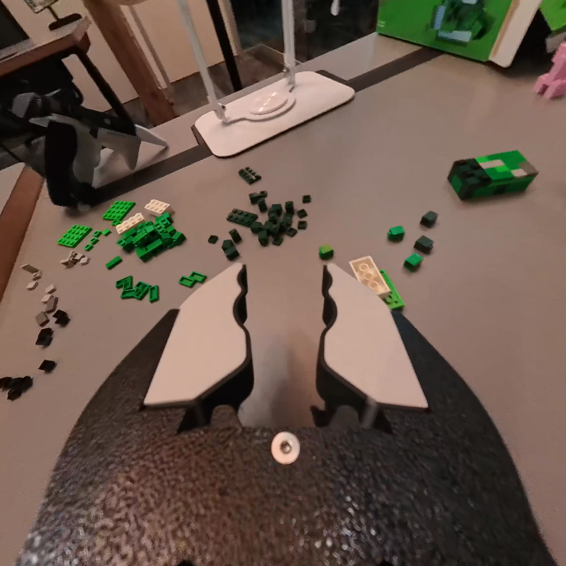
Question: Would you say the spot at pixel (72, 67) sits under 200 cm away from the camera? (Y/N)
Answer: N

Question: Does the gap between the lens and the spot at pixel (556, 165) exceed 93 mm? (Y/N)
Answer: Y

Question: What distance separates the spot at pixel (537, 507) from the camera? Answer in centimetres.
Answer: I'd estimate 10.5 cm.

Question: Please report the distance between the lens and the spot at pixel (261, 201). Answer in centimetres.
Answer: Maybe 24.2 cm.

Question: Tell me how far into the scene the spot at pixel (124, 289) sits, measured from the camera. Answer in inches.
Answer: Approximately 9.0 in.

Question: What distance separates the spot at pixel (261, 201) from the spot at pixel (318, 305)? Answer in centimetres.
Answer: That's roughly 12.7 cm.

